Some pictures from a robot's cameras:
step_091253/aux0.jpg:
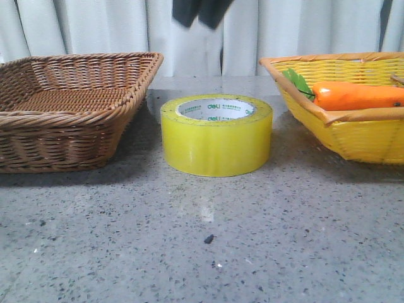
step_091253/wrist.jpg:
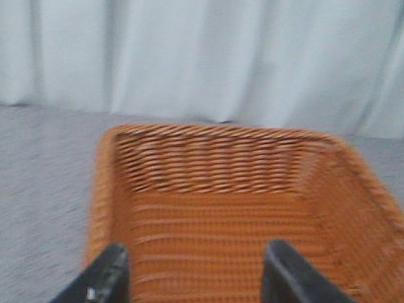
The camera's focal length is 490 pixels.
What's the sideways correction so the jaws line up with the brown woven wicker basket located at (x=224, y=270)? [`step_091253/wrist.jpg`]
2.7 cm right
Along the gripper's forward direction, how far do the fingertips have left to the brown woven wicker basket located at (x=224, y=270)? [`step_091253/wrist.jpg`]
23.1 cm
